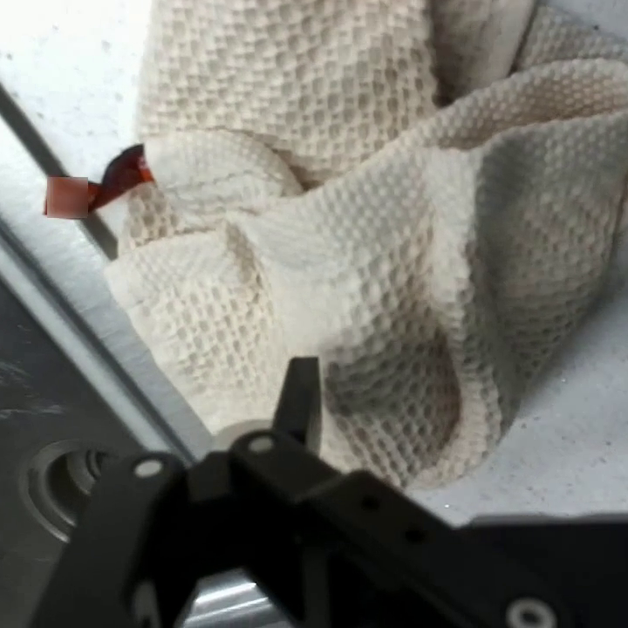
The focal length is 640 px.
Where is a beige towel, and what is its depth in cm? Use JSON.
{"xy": [372, 225], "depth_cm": 14.8}
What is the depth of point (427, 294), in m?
0.158
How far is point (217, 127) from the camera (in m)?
0.164
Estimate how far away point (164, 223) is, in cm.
18.6
